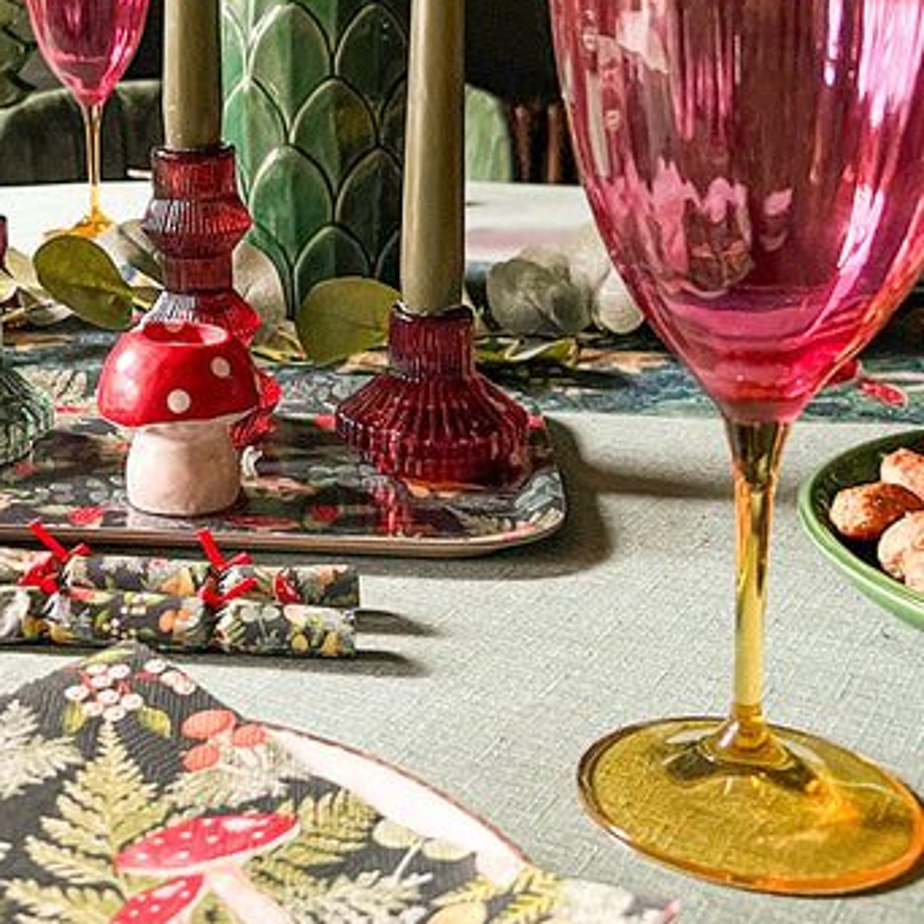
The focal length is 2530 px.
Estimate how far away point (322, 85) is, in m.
1.042
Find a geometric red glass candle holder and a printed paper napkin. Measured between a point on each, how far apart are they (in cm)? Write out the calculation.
Geometric red glass candle holder: at (203, 255), depth ≈ 85.4 cm
Printed paper napkin: at (68, 884), depth ≈ 58.8 cm
Gap across the image ≈ 14.7 cm
Depth gap = 85.4 − 58.8 = 26.6 cm
Straight-line distance = √(gap across the image² + depth gap²) = √(14.7² + 26.6²) = 30.4 cm
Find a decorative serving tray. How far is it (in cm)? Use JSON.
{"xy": [263, 520], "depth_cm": 80.7}
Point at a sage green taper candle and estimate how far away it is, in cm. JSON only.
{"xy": [439, 12], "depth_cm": 82.4}
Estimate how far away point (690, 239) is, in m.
0.624
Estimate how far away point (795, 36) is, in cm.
60.2
